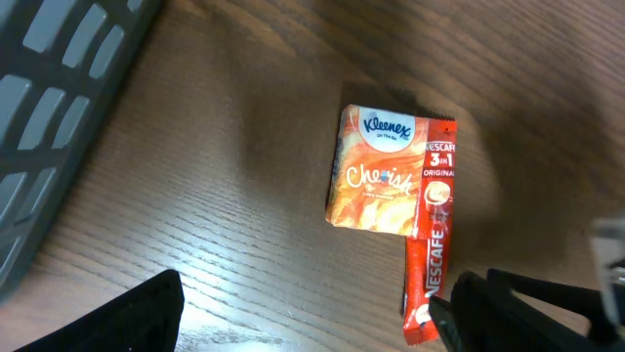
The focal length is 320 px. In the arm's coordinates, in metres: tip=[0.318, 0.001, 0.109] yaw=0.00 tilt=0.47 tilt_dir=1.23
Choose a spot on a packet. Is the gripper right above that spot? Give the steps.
Packet: pixel (392, 187)
Going straight down, the gripper lands at: (283, 223)
Error right in the image ≈ 0.063 m
Error up in the image ≈ 0.026 m
Image right, in the arm's axes = (cos(yaw), sin(yaw)) = (cos(0.00), sin(0.00)) = (1.000, 0.000)
Image up, in the arm's axes = (-sin(yaw), cos(yaw)) = (0.000, 1.000)
Move = error right × image right + error up × image up = 0.063 × (1.000, 0.000) + 0.026 × (0.000, 1.000) = (0.063, 0.026) m
Target = tip + move = (0.318, 0.001) + (0.063, 0.026) = (0.381, 0.027) m
Distance to move = √(0.063² + 0.026²) = 0.068 m
Lined up (within 0.02 m)? 0.068 ≥ 0.02, so no
